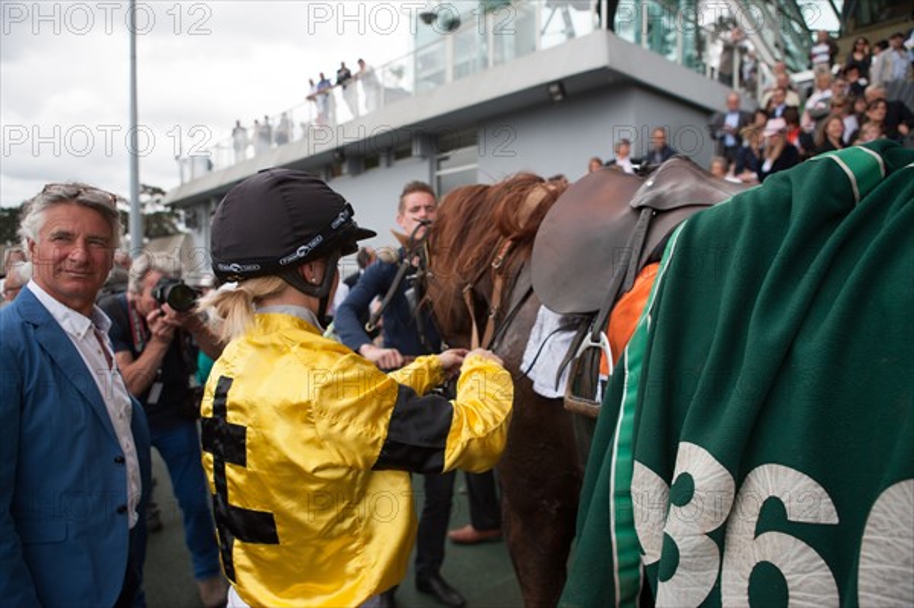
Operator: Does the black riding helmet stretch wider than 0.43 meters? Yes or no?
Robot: No.
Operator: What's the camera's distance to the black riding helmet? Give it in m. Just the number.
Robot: 1.29
